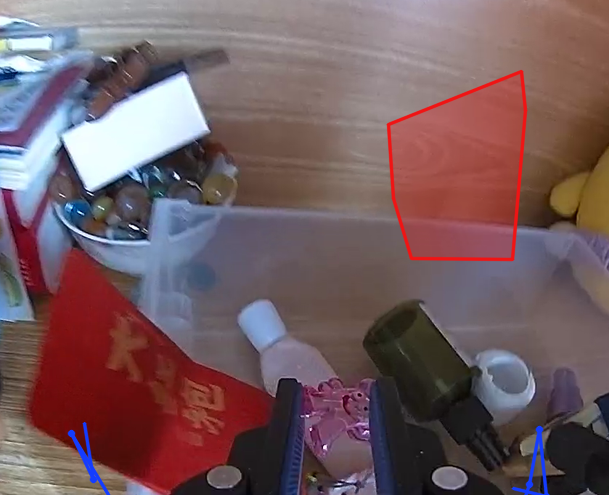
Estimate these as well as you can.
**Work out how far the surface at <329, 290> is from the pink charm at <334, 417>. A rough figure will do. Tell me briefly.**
They're about 12 cm apart.

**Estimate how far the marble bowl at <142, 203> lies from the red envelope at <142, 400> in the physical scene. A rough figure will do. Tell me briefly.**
Approximately 13 cm.

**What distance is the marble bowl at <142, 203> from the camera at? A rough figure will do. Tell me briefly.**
That's 22 cm.

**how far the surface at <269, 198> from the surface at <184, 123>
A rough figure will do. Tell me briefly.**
Roughly 13 cm.

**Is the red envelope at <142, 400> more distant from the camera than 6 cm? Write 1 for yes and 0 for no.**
1

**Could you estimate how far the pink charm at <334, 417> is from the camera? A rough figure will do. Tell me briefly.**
Close to 12 cm.

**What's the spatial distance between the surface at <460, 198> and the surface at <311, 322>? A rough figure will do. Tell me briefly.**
About 19 cm, straight-line.

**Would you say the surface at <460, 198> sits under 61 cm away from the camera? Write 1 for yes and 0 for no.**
1

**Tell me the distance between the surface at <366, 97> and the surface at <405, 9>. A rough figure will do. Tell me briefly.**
Roughly 7 cm.

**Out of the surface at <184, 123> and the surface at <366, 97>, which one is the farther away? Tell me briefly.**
The surface at <366, 97>, it's more distant.

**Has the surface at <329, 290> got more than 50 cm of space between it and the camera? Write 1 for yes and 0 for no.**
0

